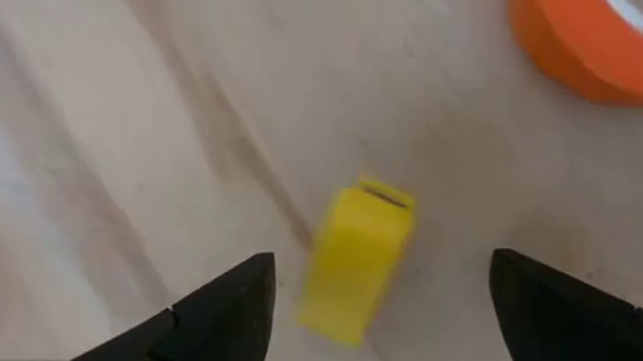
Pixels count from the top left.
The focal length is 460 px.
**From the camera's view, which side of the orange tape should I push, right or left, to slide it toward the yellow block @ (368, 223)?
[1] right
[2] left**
[1] right

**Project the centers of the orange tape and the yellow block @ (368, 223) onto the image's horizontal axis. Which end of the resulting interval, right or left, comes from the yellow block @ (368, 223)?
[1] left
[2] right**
[1] left

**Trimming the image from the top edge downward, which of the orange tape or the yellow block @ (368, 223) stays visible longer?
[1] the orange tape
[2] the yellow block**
[2] the yellow block

